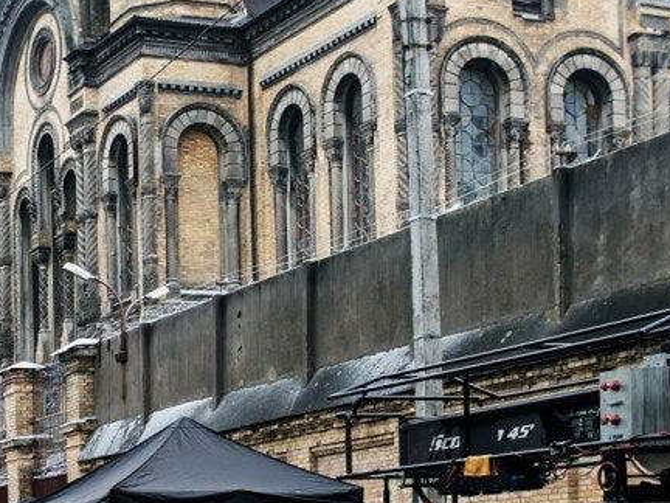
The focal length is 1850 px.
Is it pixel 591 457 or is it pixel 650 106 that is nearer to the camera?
pixel 591 457

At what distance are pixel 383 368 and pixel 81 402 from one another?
1124 cm

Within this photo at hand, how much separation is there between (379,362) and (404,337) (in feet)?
2.09

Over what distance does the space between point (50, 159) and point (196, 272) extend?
8.85 metres

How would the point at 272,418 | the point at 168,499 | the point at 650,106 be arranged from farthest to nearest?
the point at 650,106, the point at 272,418, the point at 168,499

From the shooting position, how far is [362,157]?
130 ft

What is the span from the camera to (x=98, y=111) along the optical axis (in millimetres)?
46200

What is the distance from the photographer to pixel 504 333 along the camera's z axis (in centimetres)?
2280

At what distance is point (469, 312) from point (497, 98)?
616 inches

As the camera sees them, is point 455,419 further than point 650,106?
No

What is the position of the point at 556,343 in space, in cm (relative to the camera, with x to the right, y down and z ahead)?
(152, 64, 1281)

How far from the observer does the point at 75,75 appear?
4687 cm

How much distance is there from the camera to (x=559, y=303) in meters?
22.0

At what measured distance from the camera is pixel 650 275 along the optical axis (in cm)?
2049

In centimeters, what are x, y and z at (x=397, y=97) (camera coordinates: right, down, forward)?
(126, -309, 3743)

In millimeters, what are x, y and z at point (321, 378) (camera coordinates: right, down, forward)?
(-192, 1841, 26941)

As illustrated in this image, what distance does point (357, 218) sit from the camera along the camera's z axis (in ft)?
130

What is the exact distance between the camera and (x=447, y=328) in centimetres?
2433

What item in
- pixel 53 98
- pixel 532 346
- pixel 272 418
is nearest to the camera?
pixel 532 346

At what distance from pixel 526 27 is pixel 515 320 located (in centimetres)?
1712

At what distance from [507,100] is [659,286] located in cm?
1866

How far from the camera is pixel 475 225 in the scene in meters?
24.0

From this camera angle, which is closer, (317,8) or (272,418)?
(272,418)
